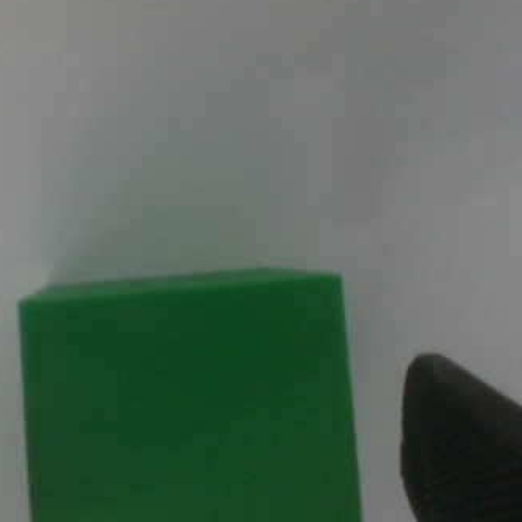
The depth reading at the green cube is 11.6 centimetres.
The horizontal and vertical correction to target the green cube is 0.2 centimetres left and 0.8 centimetres up.
